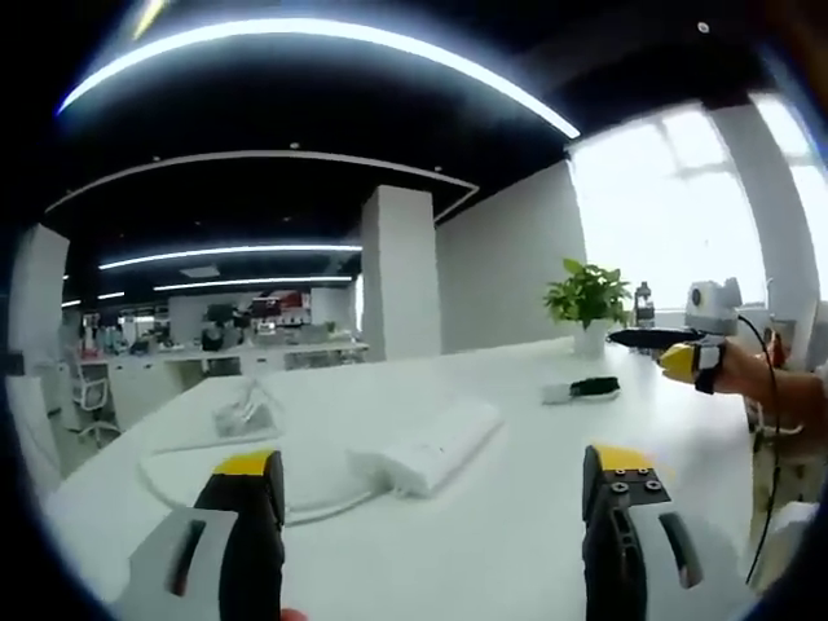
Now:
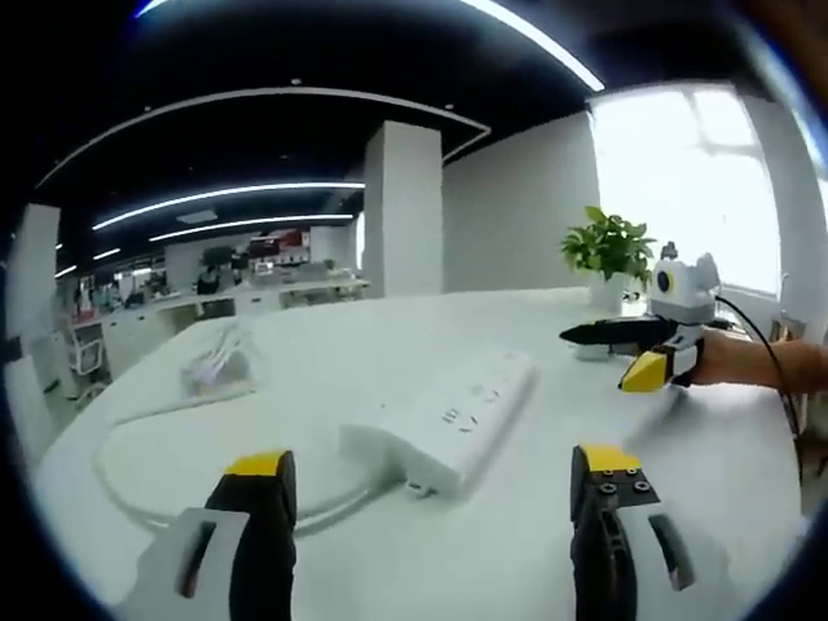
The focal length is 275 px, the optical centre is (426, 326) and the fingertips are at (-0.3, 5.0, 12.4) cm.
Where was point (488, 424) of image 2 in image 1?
[458, 450]
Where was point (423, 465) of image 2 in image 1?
[405, 475]
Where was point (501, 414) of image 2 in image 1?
[469, 444]
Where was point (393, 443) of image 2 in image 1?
[385, 460]
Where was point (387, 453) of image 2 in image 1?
[380, 469]
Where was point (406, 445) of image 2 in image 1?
[394, 461]
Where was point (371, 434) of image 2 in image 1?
[370, 455]
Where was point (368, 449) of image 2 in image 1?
[367, 468]
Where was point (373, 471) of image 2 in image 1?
[369, 482]
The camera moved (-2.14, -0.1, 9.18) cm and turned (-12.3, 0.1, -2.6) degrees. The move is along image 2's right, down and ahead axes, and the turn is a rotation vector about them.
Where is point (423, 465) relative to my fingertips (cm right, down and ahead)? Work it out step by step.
Match in image 1: (405, 475)
Lens distortion: too large to triangulate
Depth by eye ~ 14.3 cm
Right of the camera ~ -0.2 cm
Down from the camera ~ 7.9 cm
From the fingertips = (right, down, depth) - fingertips = (-0.2, 7.9, 14.3) - (-0.3, 5.0, 12.4) = (0.1, 2.9, 1.9) cm
Between the fingers? no
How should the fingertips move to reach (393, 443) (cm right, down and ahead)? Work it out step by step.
Match in image 1: (385, 460)
Lens distortion: too large to triangulate
Depth by eye ~ 15.4 cm
Right of the camera ~ -2.0 cm
Down from the camera ~ 7.0 cm
From the fingertips = (right, down, depth) - fingertips = (-2.0, 7.0, 15.4) - (-0.3, 5.0, 12.4) = (-1.7, 2.0, 3.0) cm
Between the fingers? no
